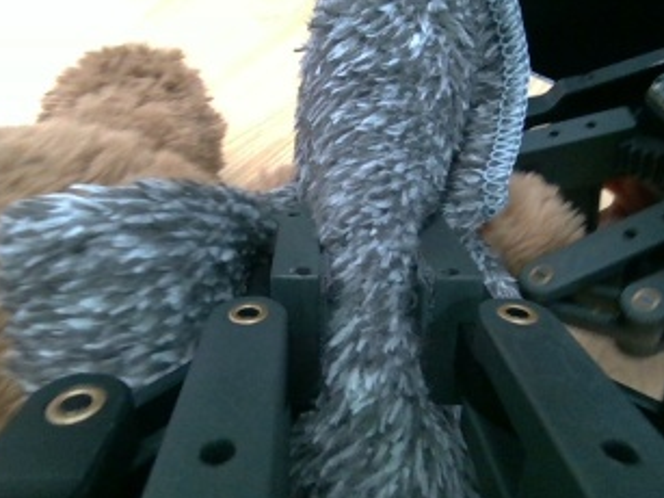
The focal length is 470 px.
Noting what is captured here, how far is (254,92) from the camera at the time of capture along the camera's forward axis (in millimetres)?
289

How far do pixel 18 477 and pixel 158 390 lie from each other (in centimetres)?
2.4

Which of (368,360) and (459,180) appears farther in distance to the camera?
(459,180)

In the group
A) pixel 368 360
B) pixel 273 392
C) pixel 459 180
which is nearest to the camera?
pixel 273 392

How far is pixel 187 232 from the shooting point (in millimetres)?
95

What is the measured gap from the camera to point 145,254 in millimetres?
90

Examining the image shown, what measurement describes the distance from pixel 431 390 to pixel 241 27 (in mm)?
311

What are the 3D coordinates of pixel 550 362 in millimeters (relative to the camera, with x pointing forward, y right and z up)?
(67, 31, -16)

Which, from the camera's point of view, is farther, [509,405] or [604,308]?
[604,308]

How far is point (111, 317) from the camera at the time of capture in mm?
87

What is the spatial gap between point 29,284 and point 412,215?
75 millimetres

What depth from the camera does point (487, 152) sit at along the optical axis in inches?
4.80

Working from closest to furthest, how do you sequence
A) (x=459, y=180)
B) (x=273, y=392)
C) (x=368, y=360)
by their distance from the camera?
(x=273, y=392) < (x=368, y=360) < (x=459, y=180)

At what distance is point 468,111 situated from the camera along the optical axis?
0.123 meters

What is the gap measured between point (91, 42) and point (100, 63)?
0.673 ft

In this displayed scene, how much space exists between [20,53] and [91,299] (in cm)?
28.2

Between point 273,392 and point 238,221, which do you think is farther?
point 238,221

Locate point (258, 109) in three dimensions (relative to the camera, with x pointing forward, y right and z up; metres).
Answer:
(0.280, -0.044, 0.083)

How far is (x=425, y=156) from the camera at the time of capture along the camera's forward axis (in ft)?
0.335

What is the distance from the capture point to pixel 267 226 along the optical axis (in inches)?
4.18

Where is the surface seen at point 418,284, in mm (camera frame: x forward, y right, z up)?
(91, 17, -7)

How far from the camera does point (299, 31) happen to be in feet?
1.085

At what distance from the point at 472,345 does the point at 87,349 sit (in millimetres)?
70
